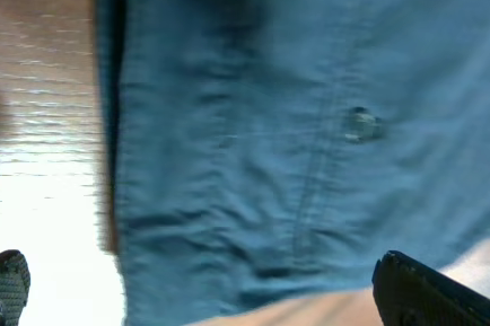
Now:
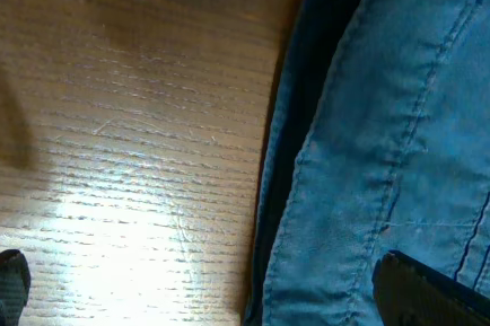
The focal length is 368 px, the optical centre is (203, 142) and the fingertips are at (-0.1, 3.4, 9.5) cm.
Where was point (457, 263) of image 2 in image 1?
[307, 167]
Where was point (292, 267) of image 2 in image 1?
[144, 193]
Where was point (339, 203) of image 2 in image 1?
[178, 123]
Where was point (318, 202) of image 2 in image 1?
[156, 124]
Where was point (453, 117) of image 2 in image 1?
[275, 25]
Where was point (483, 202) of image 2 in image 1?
[320, 107]
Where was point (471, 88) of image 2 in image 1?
out of view
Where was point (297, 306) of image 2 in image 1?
[156, 230]
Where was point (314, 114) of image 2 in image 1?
[127, 30]
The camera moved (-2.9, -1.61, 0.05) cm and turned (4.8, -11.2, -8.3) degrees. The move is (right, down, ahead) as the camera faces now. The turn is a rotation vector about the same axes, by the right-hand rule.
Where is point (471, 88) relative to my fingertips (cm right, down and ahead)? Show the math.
Match in image 1: out of view, so can't triangulate
Estimated depth ≈ 13.9 cm
Right of the camera = (x − centre x) × depth ÷ focal length = (471 − 203) × 13.9 ÷ 368 = 10.1 cm
Down from the camera = (y − centre y) × depth ÷ focal length = (88 − 142) × 13.9 ÷ 368 = -2.0 cm
Offset = (right, down, depth) − fingertips = (10.1, -2.0, 13.9) − (-0.1, 3.4, 9.5) = (10.2, -5.4, 4.4) cm
If I closed now, would that point be between the fingertips? no
